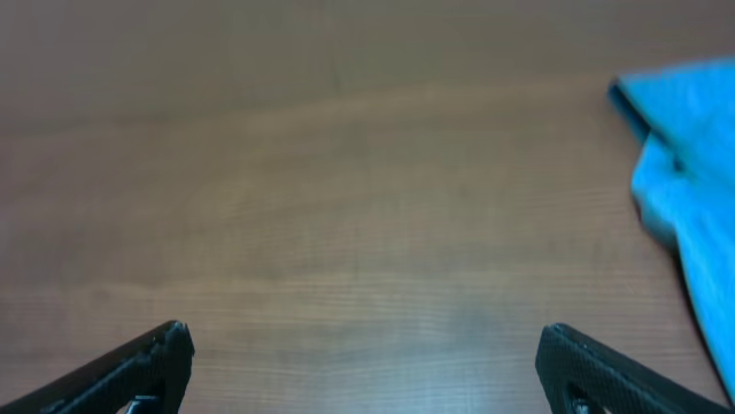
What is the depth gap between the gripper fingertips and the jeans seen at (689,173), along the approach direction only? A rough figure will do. ~0.28 m
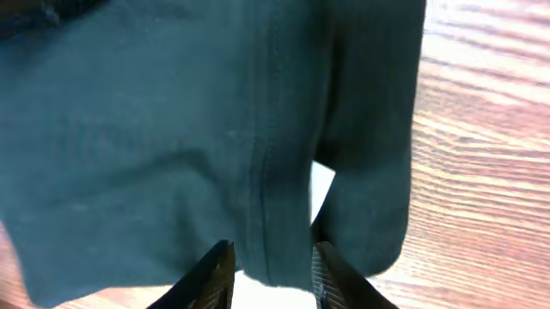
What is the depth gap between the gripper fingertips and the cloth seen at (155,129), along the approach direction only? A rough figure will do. ~0.08 m
